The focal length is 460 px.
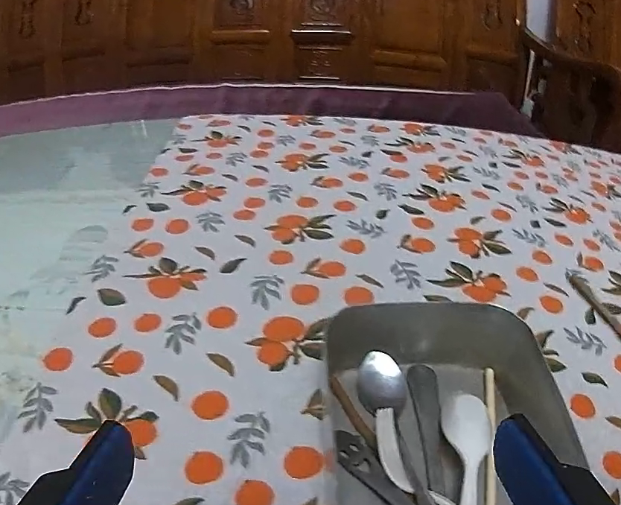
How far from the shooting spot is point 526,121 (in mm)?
1057

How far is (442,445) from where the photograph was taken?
0.234m

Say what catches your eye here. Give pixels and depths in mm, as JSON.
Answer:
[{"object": "white plastic spoon", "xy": [469, 421], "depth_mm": 226}, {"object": "metal tray", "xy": [543, 377], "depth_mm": 221}, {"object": "cloth", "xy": [391, 205], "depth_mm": 450}, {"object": "pale chopstick", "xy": [488, 496], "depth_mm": 206}]

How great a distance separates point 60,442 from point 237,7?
1218 millimetres

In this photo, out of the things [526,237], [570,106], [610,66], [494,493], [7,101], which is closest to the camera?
[494,493]

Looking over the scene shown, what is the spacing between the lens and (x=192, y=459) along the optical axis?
0.226 m

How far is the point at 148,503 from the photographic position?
202 millimetres

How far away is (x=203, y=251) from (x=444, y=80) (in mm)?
1067

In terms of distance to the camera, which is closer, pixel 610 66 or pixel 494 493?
pixel 494 493

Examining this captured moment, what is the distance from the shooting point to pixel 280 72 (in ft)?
3.958

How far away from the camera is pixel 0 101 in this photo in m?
1.212

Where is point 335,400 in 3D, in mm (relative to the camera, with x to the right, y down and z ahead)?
(15, 87, 260)

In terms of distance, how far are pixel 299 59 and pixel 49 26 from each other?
80.1cm

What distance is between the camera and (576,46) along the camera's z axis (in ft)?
3.764

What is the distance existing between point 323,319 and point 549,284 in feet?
0.672

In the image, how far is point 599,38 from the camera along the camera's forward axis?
1.124 meters

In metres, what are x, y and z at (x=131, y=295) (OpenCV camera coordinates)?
(-0.137, 0.031, 0.331)

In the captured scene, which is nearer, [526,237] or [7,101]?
[526,237]
